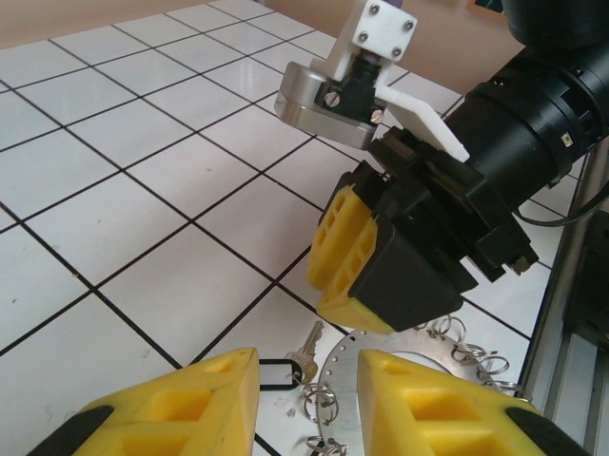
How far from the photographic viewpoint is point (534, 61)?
0.164m

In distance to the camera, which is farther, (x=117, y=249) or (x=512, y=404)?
(x=117, y=249)

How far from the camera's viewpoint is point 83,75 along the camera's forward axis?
481mm

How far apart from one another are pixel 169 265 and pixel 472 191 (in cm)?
24.8

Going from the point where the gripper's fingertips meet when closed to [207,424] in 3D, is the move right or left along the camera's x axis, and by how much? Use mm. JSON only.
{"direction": "left", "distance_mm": 17}

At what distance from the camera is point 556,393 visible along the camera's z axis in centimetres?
28.8

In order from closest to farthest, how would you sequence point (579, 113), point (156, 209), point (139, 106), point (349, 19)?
point (349, 19) → point (579, 113) → point (156, 209) → point (139, 106)

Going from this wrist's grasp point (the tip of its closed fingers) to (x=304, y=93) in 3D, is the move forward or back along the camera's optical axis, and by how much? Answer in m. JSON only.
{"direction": "forward", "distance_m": 0.047}

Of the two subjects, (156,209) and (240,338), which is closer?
(240,338)

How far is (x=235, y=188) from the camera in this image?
385 mm

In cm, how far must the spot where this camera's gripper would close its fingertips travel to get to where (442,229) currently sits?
10.1

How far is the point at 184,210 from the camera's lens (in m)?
0.354

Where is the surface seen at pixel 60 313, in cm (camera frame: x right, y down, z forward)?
(-17.6, 6.1, 27.1)

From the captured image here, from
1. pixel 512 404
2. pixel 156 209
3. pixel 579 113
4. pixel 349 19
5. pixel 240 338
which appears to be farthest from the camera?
pixel 156 209

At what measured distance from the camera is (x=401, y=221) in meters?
0.161

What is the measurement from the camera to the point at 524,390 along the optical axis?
28.4 cm

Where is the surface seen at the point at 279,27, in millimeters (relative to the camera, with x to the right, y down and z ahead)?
(-43, -373, 686)

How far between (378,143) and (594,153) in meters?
0.538

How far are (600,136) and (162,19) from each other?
0.672m

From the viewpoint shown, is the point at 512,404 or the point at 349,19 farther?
the point at 349,19

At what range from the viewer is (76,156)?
381 millimetres

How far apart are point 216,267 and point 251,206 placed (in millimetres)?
80

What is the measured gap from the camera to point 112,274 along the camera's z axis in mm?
298

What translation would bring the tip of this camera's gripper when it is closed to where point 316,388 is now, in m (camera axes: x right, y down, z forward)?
(0.008, 0.077, 0.169)

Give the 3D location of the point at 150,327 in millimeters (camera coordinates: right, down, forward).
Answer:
(-111, 71, 274)

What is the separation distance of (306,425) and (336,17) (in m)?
0.733

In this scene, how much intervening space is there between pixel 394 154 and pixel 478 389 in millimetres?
134
